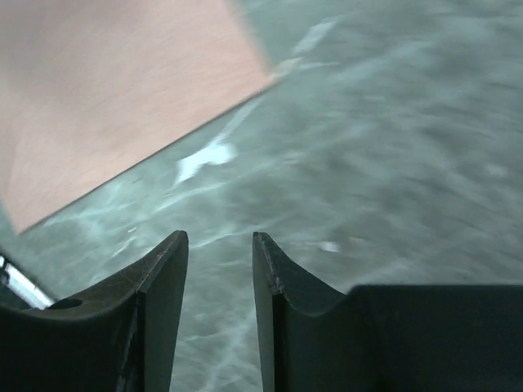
Estimate the camera's range to the pinkish-brown envelope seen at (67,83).
[A] 0.085 metres [B] 0.125 metres [C] 0.185 metres [D] 0.058 metres
C
L/R offset to the pinkish-brown envelope from the tips?
[A] left: 0.082 metres [B] right: 0.082 metres
A
